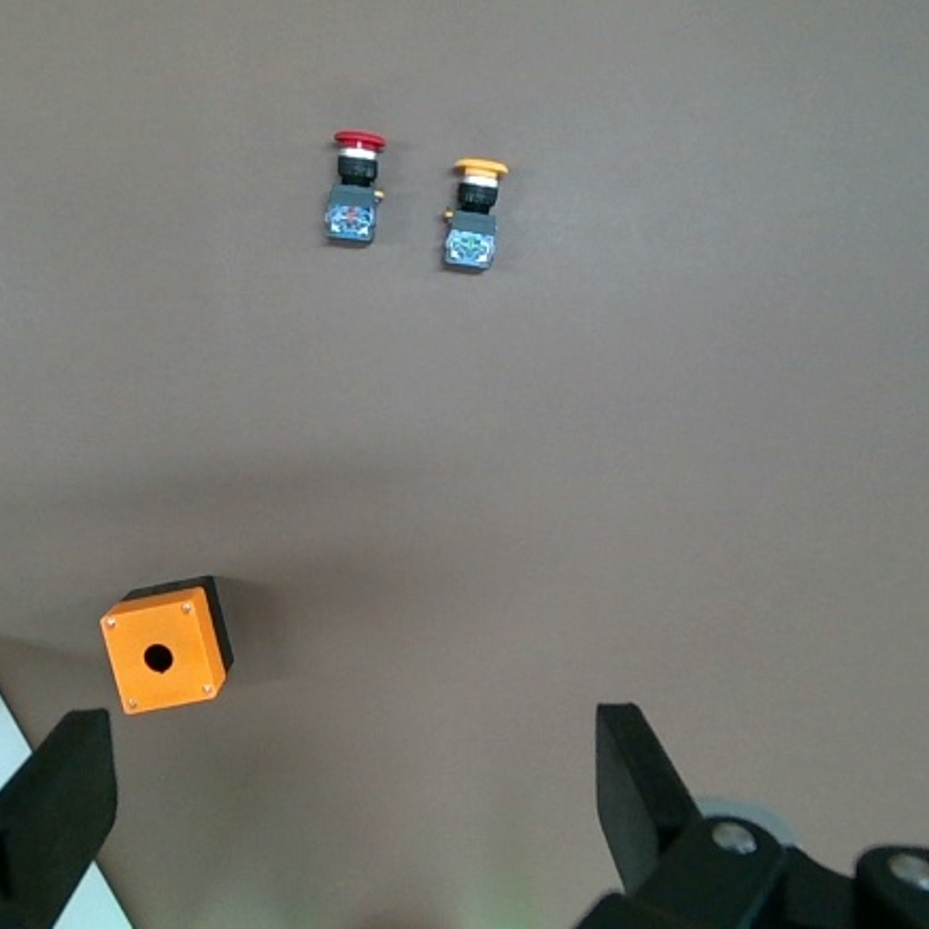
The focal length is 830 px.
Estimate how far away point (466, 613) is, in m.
0.664
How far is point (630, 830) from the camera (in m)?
0.128
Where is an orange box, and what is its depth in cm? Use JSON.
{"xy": [164, 636], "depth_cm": 60.3}
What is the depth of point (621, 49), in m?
0.610
